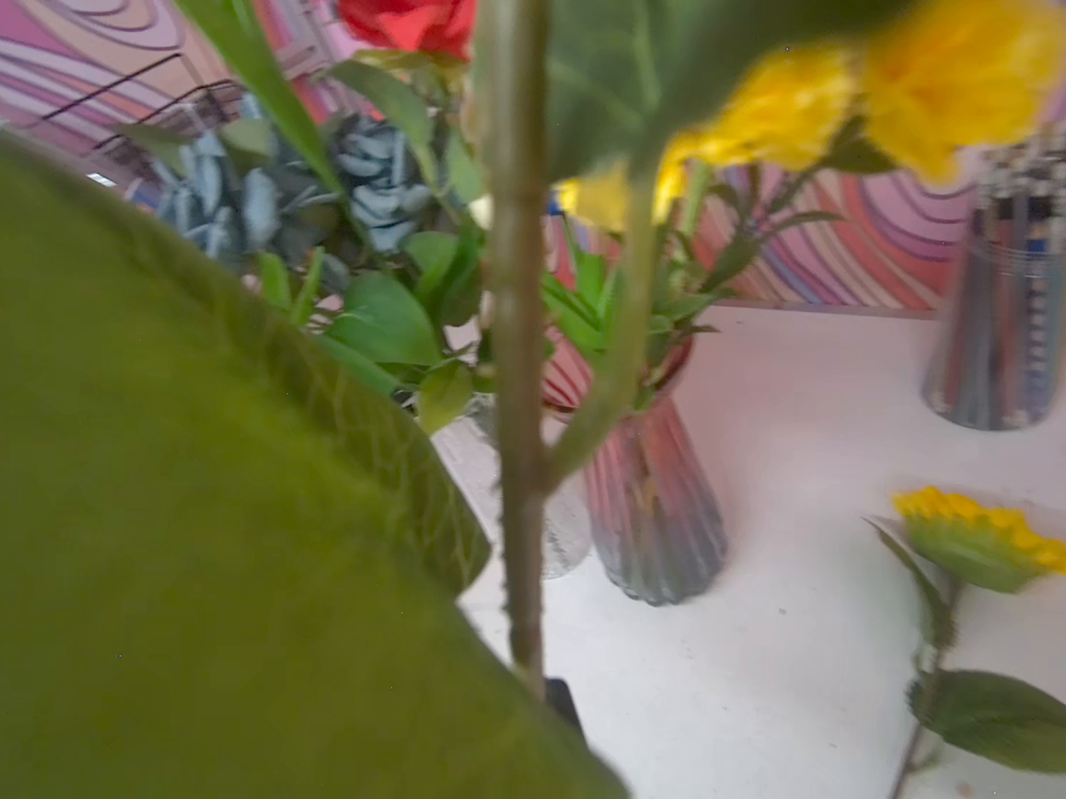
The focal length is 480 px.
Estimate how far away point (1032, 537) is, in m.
0.291
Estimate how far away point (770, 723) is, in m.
0.320
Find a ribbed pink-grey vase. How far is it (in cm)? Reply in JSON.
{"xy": [651, 502], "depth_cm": 32.1}
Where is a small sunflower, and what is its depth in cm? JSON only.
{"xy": [983, 545], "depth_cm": 29.6}
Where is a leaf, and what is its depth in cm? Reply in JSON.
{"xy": [997, 718], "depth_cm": 27.3}
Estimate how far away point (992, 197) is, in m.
0.309
